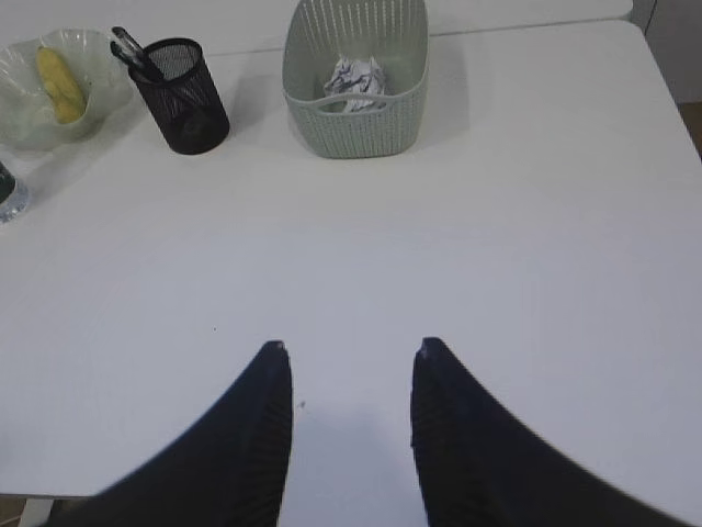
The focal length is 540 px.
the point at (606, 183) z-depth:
0.540 m
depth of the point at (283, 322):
0.497 m
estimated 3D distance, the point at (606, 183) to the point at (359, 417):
0.334 m
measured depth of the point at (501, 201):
0.545 m
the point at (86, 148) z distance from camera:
0.678 m
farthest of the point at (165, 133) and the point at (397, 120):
The point at (165, 133)
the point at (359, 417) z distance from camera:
0.437 m
